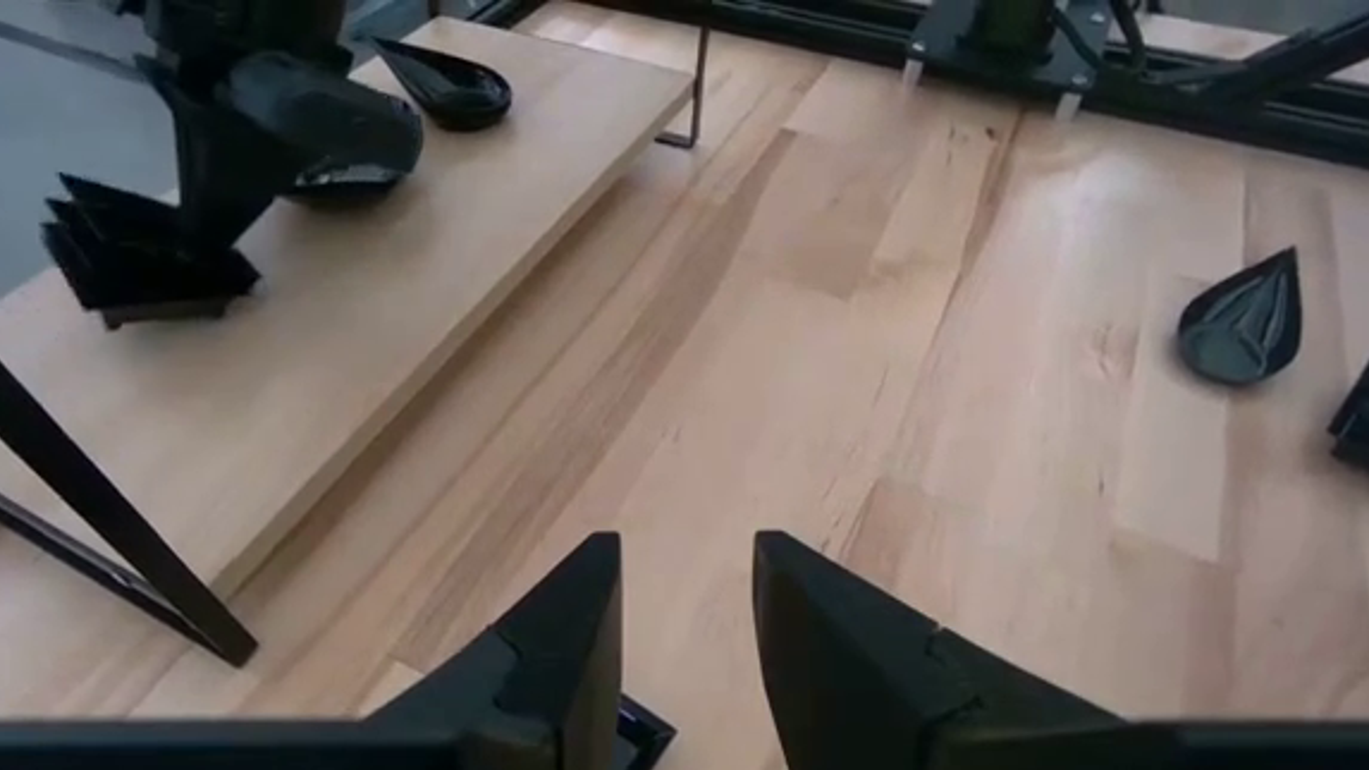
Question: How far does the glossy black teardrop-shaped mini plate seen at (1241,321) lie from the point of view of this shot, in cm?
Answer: It's about 37.7 cm away.

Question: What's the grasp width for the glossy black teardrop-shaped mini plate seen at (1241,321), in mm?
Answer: Around 64 mm across.

